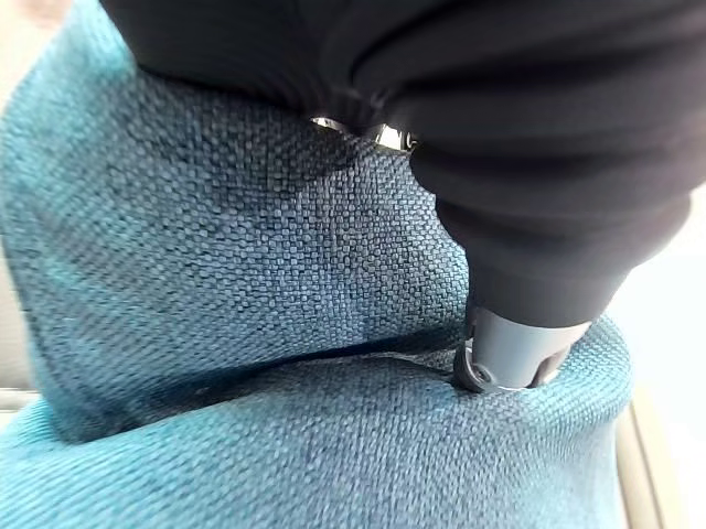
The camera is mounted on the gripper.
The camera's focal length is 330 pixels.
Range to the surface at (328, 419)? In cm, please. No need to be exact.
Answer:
Around 10 cm
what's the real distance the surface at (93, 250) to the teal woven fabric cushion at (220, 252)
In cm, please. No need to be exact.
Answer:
Around 3 cm
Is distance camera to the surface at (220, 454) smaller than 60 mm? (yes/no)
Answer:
No
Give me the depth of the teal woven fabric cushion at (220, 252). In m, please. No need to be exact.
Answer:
Around 0.09 m
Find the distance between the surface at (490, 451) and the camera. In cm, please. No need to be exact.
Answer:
Around 10 cm
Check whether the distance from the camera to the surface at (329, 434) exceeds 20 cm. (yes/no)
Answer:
No
